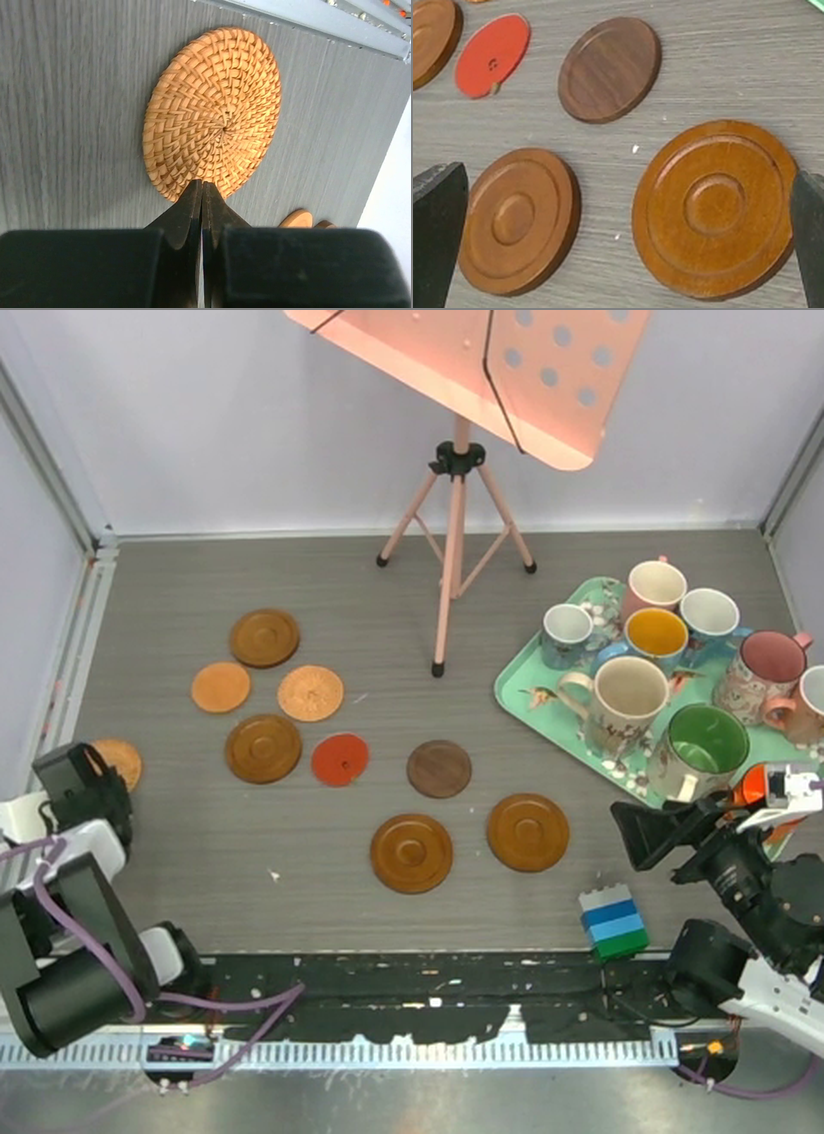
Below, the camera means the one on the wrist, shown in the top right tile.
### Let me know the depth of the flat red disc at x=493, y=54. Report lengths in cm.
56.0 centimetres

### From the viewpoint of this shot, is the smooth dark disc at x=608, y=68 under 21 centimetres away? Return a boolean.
False

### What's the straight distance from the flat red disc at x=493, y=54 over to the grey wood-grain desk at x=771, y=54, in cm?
26.5 centimetres

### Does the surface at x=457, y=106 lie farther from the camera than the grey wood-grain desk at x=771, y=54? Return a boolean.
True

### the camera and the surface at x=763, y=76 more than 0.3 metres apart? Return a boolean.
True

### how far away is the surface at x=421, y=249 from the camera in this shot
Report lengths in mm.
123 millimetres

